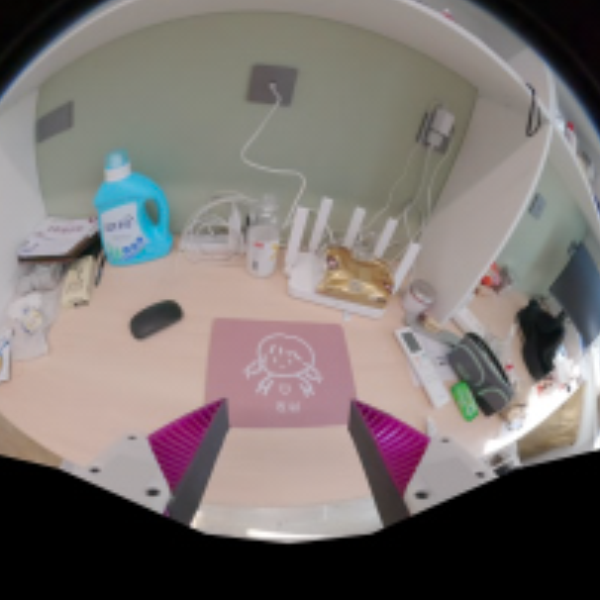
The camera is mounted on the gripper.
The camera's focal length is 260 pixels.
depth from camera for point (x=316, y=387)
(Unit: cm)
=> Approximately 43.2cm.
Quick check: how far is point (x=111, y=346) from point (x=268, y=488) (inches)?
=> About 14.8in, straight-line.
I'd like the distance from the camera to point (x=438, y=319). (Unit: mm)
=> 571mm, roughly.
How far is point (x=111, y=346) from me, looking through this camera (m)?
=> Around 0.389m.
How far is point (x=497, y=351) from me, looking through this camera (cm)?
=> About 57.8cm.
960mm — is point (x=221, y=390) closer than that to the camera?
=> Yes
